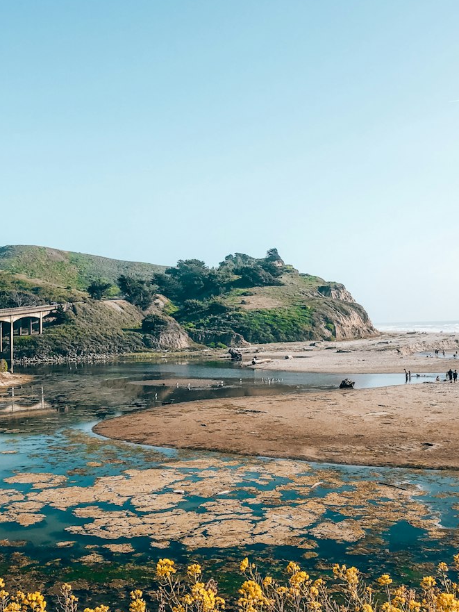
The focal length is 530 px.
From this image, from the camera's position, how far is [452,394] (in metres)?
46.2

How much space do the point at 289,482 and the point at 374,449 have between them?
24.1ft

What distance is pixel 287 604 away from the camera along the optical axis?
13.0 m

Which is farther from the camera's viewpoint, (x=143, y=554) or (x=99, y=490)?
(x=99, y=490)

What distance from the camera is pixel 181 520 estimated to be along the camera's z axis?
18.5 meters

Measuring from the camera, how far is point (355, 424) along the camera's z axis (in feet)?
113

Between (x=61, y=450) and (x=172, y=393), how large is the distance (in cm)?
2481

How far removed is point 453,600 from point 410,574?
921cm

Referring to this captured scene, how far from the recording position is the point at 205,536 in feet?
56.0

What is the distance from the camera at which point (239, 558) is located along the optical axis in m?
15.5

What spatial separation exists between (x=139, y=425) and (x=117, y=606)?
24.2m

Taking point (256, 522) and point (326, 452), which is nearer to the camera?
point (256, 522)

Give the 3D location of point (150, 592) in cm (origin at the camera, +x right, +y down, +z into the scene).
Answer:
(-196, 707, 1283)

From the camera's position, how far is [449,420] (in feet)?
114

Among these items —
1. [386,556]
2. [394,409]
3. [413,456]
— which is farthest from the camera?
[394,409]

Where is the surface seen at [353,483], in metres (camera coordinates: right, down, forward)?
(5.21, 7.59, 22.82)

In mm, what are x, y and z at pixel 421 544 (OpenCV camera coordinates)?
(5795, 7303, 16577)

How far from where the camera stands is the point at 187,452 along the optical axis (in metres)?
29.0

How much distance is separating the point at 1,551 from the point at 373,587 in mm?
10981

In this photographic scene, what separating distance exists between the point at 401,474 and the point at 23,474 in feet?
57.5

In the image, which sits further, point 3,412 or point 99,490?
point 3,412

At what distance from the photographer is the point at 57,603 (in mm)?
12745

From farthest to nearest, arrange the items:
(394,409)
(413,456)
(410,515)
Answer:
(394,409) > (413,456) > (410,515)
